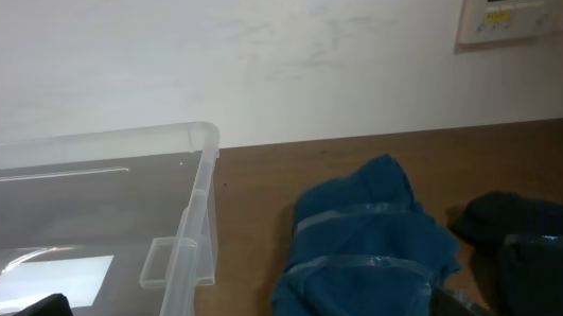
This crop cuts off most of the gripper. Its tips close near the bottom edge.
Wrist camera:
Q: Tell me which way, left or right, the TCP should go for the container located at (72, 215).
A: left
Q: I need the approach-axis distance from the fingertips to the container located at (72, 215).
A: 26.8 cm
